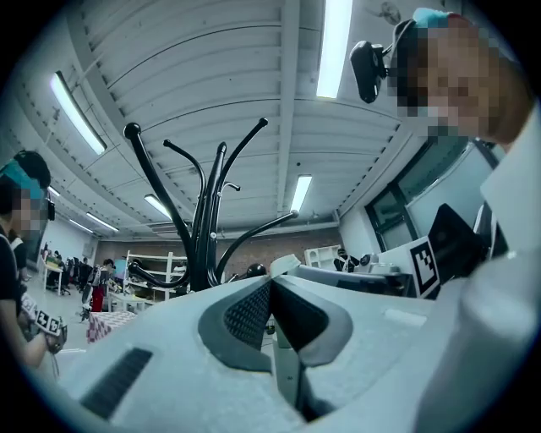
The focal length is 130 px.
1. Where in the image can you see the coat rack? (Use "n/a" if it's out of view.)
(x=206, y=246)
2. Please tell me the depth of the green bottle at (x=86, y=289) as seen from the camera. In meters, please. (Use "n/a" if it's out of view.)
n/a
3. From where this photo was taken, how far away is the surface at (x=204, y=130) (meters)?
It's roughly 1.28 m from the lens.
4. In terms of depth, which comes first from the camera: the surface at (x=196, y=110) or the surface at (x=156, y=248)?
The surface at (x=196, y=110).
